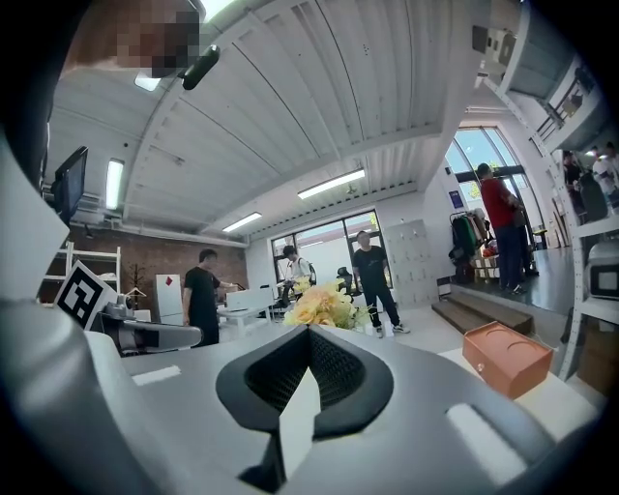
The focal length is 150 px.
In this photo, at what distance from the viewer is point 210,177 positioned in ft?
6.449

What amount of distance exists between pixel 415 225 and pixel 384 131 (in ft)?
6.380

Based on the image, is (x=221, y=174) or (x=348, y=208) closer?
(x=221, y=174)

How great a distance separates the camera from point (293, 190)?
9.603 ft

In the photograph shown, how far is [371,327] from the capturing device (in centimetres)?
209.4

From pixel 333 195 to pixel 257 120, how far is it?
95.28 inches

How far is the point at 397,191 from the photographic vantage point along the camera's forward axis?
10.413 ft

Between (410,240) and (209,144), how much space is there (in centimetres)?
379.4

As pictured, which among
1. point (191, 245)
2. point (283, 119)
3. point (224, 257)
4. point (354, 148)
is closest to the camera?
point (283, 119)

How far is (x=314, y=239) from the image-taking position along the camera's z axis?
4.449 metres

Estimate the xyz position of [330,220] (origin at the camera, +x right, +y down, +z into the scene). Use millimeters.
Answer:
(626, -901, 4151)

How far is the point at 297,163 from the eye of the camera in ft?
7.071

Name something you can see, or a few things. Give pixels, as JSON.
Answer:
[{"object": "bouquet", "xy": [321, 307]}]

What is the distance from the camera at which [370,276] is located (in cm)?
199.0

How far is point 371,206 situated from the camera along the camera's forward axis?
3.576 metres

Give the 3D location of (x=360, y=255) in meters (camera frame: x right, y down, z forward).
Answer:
(0.764, 0.057, 2.091)

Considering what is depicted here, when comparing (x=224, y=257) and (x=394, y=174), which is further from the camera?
(x=224, y=257)

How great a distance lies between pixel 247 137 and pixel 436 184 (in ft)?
13.937
